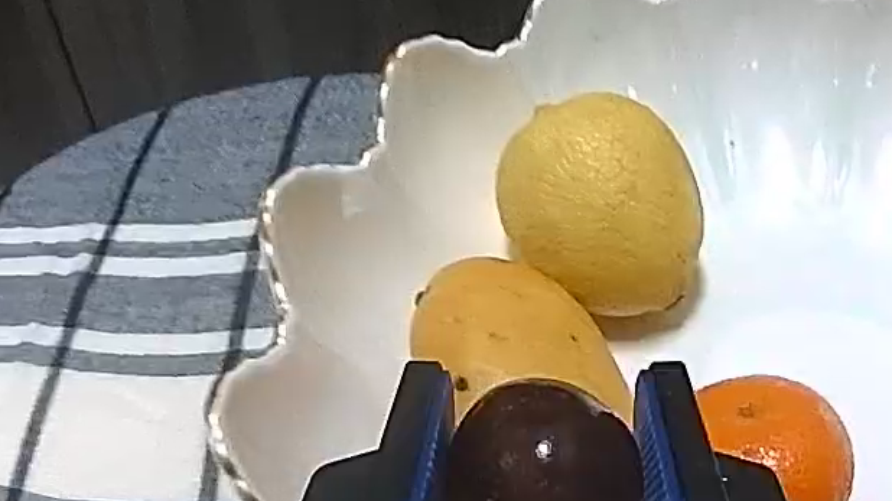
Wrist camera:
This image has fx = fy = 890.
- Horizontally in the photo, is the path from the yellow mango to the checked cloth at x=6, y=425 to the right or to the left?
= left
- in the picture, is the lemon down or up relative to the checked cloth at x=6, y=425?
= up
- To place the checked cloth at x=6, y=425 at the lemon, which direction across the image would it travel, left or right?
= right
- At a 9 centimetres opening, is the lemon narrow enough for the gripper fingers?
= yep
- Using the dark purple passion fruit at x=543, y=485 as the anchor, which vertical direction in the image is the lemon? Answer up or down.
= up
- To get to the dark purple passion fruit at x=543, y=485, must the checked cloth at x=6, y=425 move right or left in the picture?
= right
